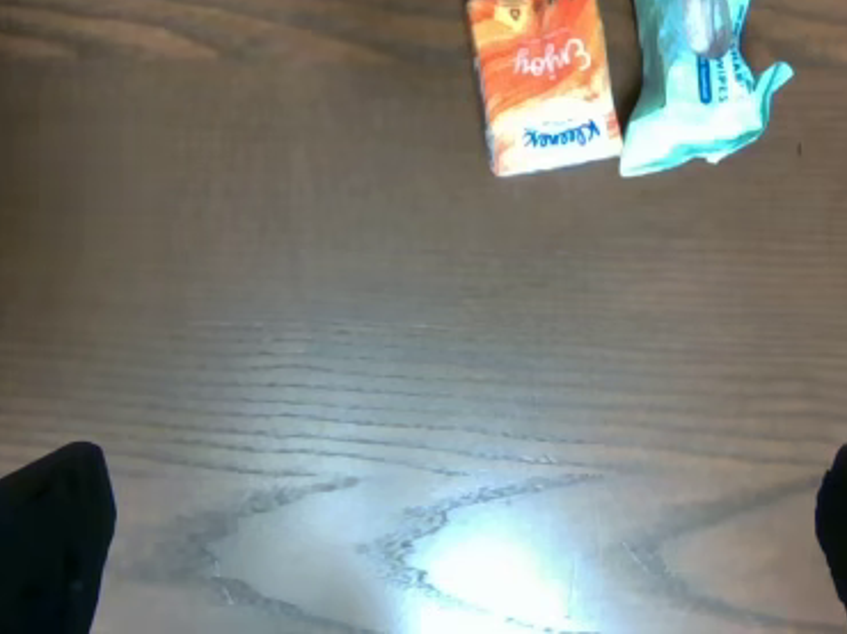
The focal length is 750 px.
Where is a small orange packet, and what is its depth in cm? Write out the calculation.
Position in the image: (541, 62)
Edge pixels: (482, 85), (606, 64)
Apparent size = √((606 − 482)² + (85 − 64)²) = 126 px
True size ≈ 4.9 cm
Distance from the camera = focal length × true size ÷ apparent size = 750 × 4.9 ÷ 126 = 29.2 cm
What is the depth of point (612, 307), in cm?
32.9
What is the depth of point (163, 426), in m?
0.321
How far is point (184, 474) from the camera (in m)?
0.322
